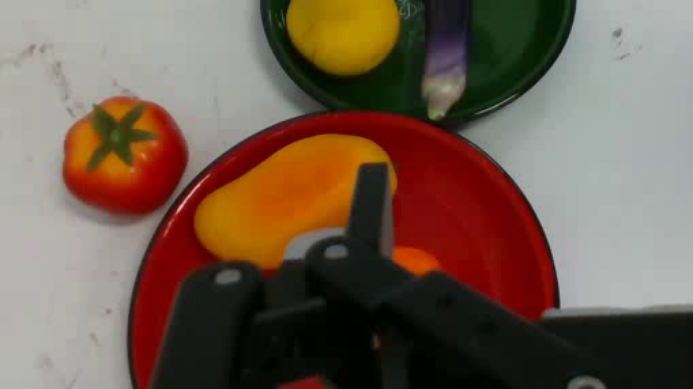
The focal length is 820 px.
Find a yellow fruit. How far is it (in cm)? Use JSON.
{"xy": [343, 17], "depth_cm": 52.4}
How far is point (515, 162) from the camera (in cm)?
54.3
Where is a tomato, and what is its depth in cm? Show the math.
Location: (125, 150)
Edges: (109, 211), (139, 99)
Span in the image = sqrt((139 - 109)**2 + (211 - 99)**2) = 116 px
True span ~ 6.8 cm
Distance from the camera = focal length * true span / span in the image = 820 * 6.8 / 116 = 48.1 cm
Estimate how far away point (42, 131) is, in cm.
55.8
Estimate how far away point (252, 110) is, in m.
0.565
